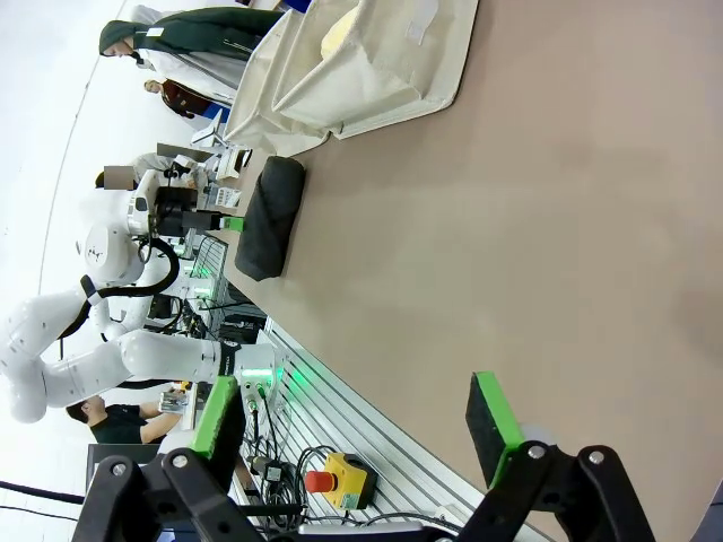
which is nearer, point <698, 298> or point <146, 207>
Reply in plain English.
Point <698, 298>, it seems.

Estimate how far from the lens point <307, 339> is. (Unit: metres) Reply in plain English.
About 0.573 meters.

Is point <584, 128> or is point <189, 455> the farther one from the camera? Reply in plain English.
Point <584, 128>, by depth.

